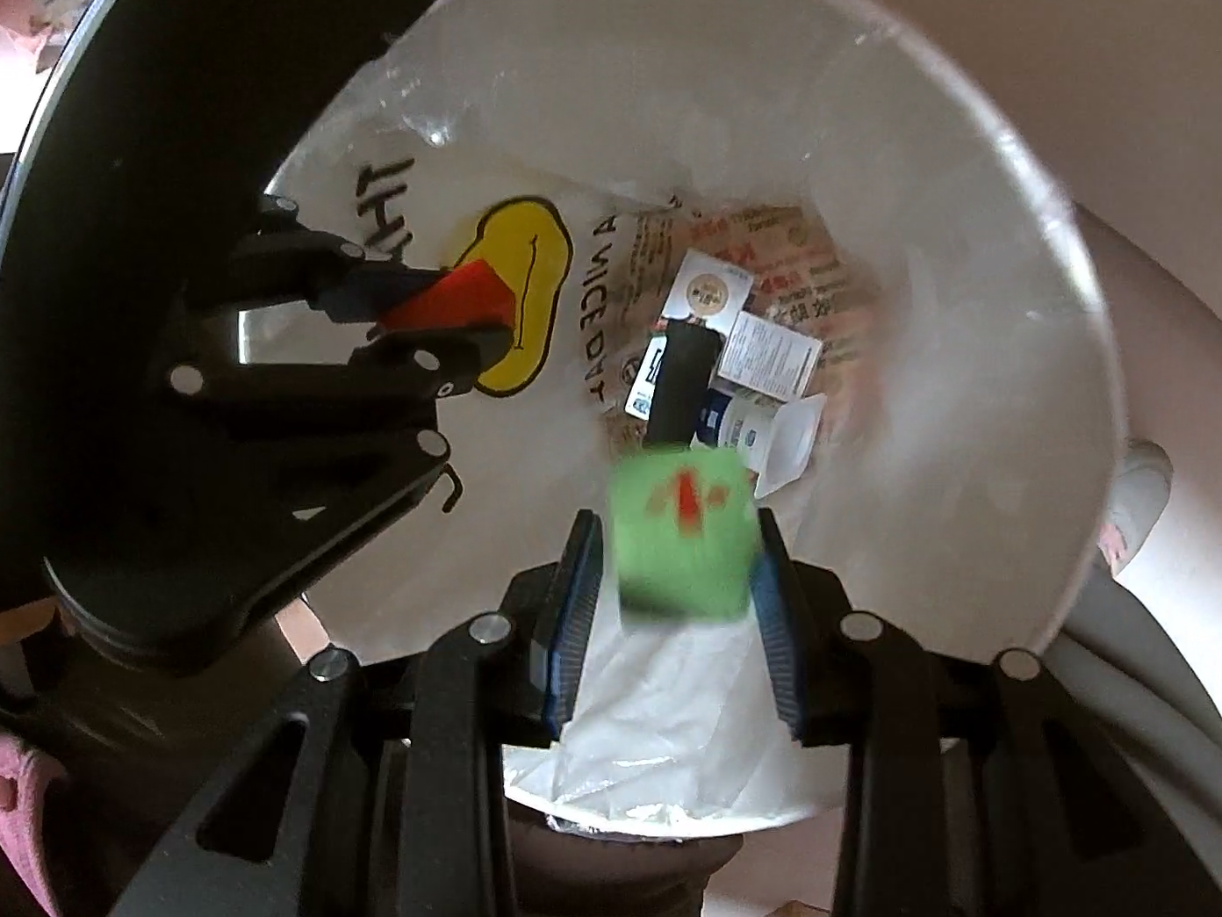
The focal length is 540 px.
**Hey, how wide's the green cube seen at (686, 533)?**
0.027 m

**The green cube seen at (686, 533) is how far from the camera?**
0.096 m

